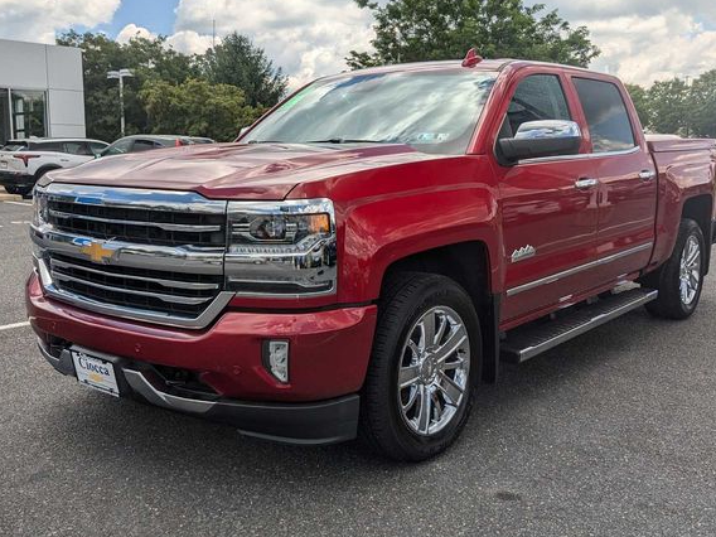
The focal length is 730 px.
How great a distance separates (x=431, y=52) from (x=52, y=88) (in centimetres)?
1478

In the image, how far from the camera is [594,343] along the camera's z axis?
5.52m

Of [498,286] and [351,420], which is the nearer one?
[351,420]

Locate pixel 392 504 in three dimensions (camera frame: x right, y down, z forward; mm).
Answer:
(144, 980, 3033)

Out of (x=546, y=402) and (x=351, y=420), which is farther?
(x=546, y=402)

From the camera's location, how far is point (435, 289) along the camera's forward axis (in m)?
3.31

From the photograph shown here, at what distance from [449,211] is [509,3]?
1210 inches

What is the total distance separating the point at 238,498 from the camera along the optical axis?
121 inches

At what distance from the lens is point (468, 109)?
3995mm

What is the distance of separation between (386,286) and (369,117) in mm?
1412

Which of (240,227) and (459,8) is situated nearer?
(240,227)

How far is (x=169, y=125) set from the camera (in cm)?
3966

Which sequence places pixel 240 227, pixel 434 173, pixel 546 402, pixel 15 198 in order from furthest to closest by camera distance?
1. pixel 15 198
2. pixel 546 402
3. pixel 434 173
4. pixel 240 227

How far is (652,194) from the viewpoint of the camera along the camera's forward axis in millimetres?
5353

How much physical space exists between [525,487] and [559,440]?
583 millimetres

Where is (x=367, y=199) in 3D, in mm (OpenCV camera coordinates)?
(39, -282, 2999)

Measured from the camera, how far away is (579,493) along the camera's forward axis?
315 cm

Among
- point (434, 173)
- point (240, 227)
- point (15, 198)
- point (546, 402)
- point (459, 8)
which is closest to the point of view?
point (240, 227)

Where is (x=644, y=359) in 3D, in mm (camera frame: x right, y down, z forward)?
(2002, 638, 5105)

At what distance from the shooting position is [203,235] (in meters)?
2.84

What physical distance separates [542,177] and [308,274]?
182 cm

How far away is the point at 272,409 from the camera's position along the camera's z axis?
9.41ft

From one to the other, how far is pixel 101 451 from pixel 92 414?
507mm
